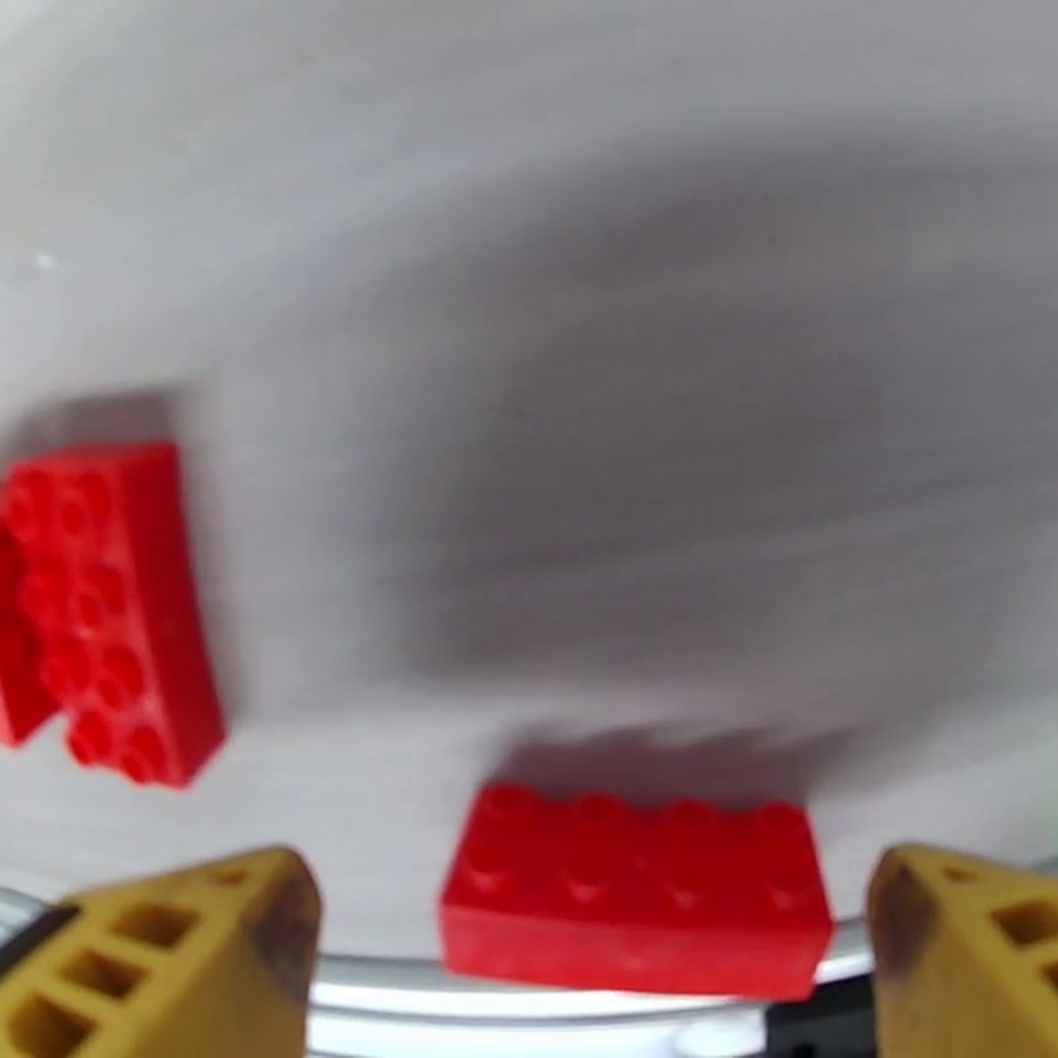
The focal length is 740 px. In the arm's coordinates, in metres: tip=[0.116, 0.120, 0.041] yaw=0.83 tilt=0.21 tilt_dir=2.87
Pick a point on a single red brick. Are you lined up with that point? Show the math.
Single red brick: pixel (634, 890)
Where the gripper would land: (635, 763)
Gap right in the picture ≈ 0.001 m
Gap up in the picture ≈ -0.006 m
Picture right, in the arm's axes = (cos(yaw), sin(yaw)) = (cos(0.83), sin(0.83)) = (0.675, 0.738)
Picture up, in the arm's axes = (-sin(yaw), cos(yaw)) = (-0.738, 0.675)
Move = gap right * picture right + gap up * picture up = 0.001 * (0.675, 0.738) + (-0.006) * (-0.738, 0.675) = (0.005, -0.003) m
New position = tip + move = (0.116, 0.120) + (0.005, -0.003) = (0.121, 0.117) m
Length of the move = sqrt(0.005^2 + (-0.003)^2) = 0.006 m
Lined up (within 0.02 m)? 0.006 < 0.02, so yes
